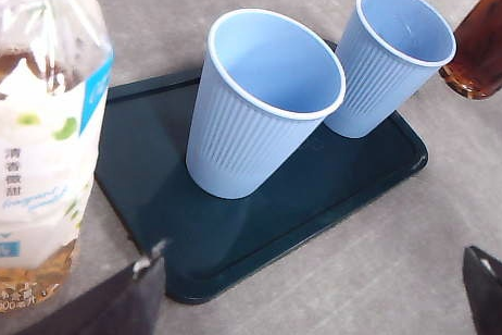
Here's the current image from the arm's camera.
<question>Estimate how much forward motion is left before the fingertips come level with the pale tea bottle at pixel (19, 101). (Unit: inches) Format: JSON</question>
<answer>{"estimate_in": 1.2}</answer>
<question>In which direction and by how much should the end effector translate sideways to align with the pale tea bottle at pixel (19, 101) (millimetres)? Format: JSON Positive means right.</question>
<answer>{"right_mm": -84}</answer>
